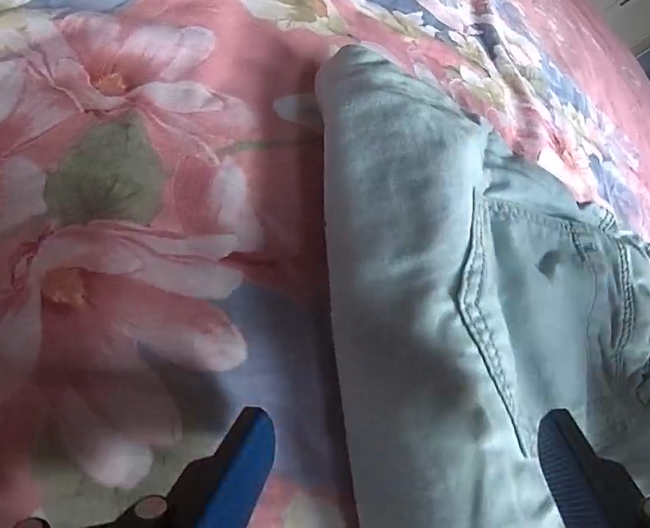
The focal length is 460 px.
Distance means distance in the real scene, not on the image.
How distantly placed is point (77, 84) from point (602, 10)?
316.2cm

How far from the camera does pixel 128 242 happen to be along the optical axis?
0.438ft

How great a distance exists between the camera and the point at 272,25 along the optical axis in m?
0.218

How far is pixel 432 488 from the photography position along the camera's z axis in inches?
4.35

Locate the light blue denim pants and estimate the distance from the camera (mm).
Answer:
[472,348], 127 mm

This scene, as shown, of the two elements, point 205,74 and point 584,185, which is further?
point 584,185

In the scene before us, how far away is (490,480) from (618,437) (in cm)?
12.2

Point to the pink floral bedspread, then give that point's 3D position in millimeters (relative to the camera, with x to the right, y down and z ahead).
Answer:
(34, 198), at (-92, -21, 122)

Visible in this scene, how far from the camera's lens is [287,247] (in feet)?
0.542

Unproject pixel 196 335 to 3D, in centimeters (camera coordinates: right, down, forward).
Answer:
(-3.9, 2.0, 13.3)

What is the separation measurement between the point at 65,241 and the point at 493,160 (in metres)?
0.168

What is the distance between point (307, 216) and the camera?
17.6 centimetres

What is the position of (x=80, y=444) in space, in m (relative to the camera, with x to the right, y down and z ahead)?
(-0.065, 0.044, 0.101)

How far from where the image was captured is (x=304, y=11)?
0.777ft

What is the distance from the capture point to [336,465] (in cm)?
13.3

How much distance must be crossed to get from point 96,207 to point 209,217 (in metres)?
0.040

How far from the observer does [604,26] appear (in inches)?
36.89

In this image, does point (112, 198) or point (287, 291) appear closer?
point (112, 198)
